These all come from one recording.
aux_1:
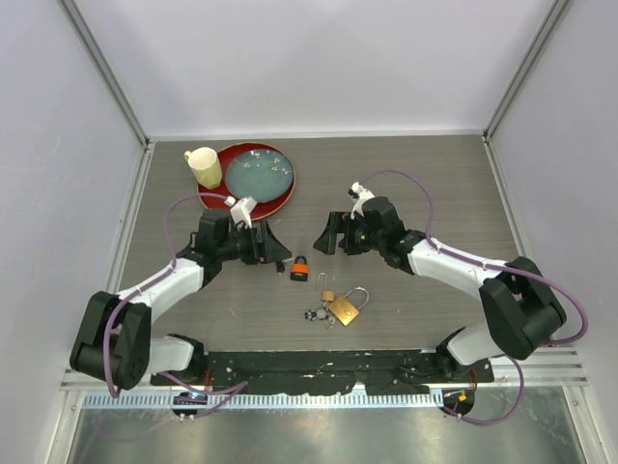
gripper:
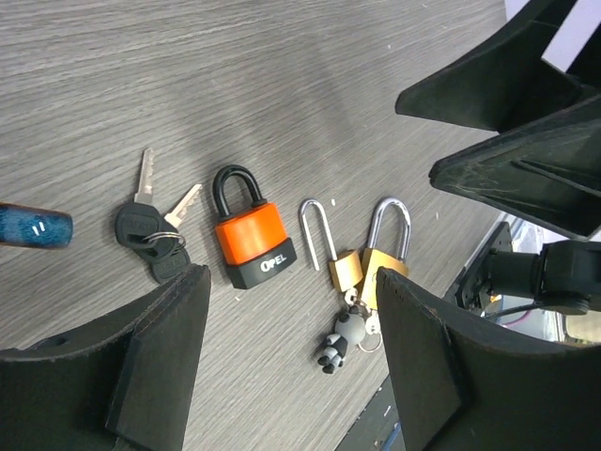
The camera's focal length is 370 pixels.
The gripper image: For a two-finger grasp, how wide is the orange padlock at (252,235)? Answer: 0.042 metres
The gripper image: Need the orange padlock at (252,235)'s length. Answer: 0.072 metres
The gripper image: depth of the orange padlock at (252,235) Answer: 0.221 metres
